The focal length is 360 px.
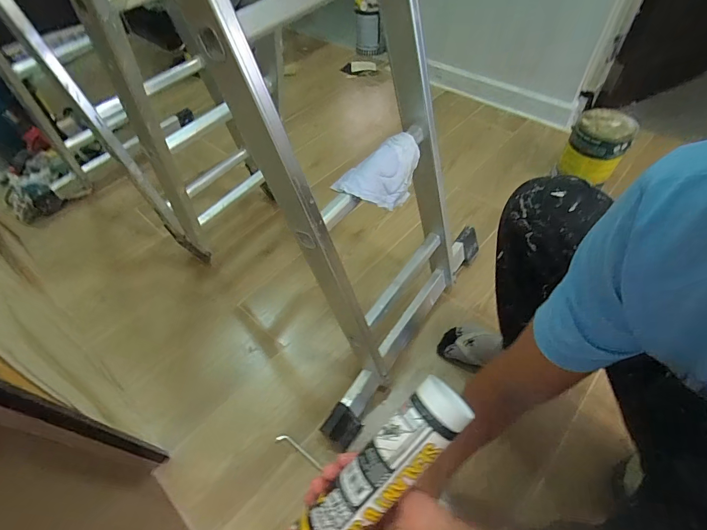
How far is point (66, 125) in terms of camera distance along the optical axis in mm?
1253

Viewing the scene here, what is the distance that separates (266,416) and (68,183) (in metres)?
1.108

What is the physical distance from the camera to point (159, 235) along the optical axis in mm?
1166

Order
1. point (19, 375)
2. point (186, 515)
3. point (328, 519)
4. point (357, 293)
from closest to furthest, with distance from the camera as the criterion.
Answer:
point (328, 519) → point (19, 375) → point (186, 515) → point (357, 293)

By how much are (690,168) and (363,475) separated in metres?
0.319

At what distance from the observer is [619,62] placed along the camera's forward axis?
4.397ft

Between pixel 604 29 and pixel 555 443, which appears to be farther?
pixel 604 29

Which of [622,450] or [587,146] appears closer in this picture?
[622,450]

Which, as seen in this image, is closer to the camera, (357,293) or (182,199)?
(182,199)

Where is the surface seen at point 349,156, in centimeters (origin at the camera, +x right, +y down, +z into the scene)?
(-1.5, -46.7, 155.5)

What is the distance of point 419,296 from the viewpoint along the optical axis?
90.2 centimetres

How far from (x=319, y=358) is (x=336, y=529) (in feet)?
1.963

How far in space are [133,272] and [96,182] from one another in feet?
1.704

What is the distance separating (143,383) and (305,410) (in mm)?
387

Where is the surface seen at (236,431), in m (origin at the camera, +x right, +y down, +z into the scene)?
(-0.259, 0.369, 0.801)

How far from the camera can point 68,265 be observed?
3.743 feet

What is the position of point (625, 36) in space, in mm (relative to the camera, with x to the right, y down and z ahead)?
(950, -797, 1260)

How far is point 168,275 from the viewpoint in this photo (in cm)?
108.4

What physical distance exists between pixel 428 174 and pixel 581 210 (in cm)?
33.6

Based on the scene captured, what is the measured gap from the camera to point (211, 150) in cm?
147.6

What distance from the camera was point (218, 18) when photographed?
0.345 m

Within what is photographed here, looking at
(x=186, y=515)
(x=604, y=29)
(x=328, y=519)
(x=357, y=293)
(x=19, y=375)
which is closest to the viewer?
(x=328, y=519)

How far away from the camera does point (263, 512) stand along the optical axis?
71.3 centimetres
